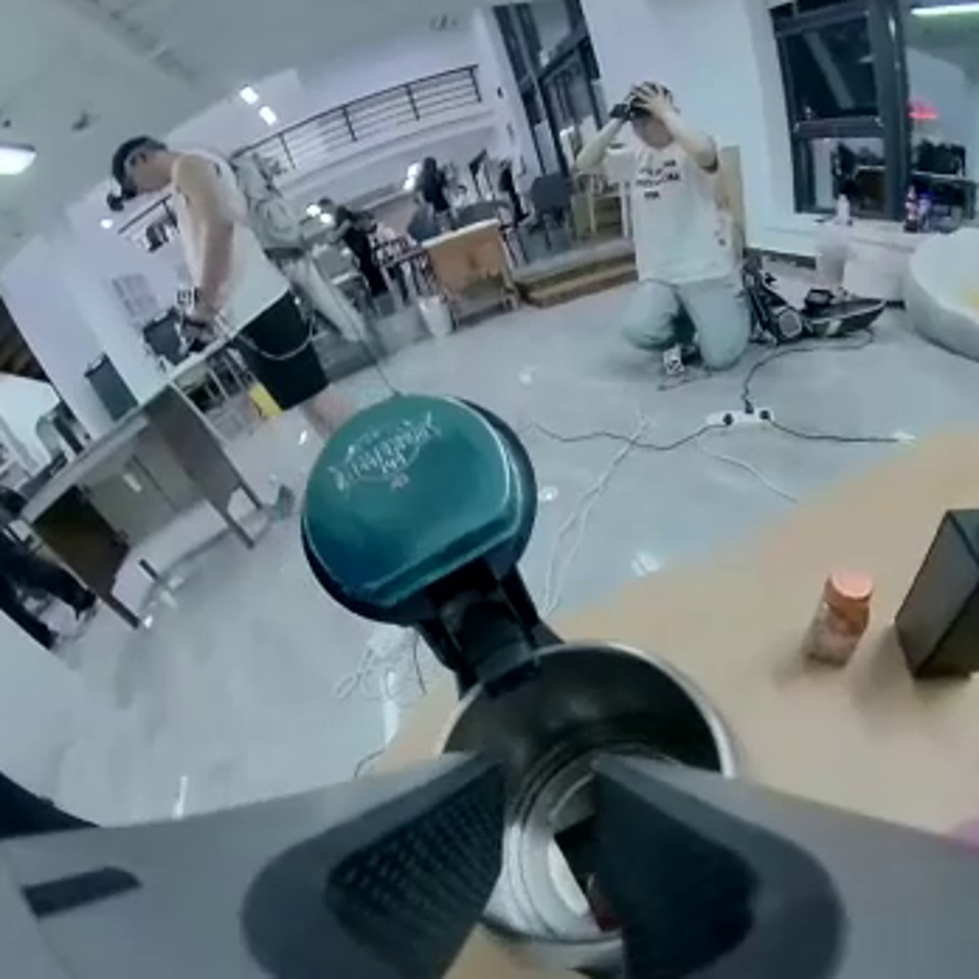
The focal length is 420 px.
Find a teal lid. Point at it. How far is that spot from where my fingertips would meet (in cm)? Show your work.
Where the fingertips would meet: pixel (529, 754), depth ≈ 10.7 cm
Teal lid: pixel (417, 490), depth ≈ 13.6 cm
Forward = object depth - fingertip depth = 13.6 - 10.7 = 2.9 cm
Right of the fingertips ≈ -3.8 cm
Down from the fingertips ≈ -7.4 cm
Straight-line distance = √(forward² + right² + down²) = √(2.9² + (-3.8)² + (-7.4)²) = 8.8 cm
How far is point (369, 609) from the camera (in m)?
0.139
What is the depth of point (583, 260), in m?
3.253
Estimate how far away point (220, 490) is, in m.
1.572
